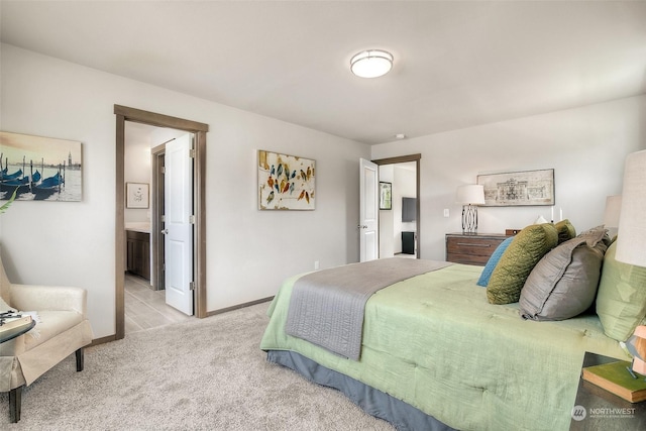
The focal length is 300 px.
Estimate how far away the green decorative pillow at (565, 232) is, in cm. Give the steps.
Opposite edges: (557, 240), (576, 232)
True span ≈ 11.9 cm
Span in the image = sqrt((576 - 557)^2 + (240 - 232)^2) = 21 px
Distance = focal length * true span / span in the image = 300 * 11.9 / 21 = 170.0 cm
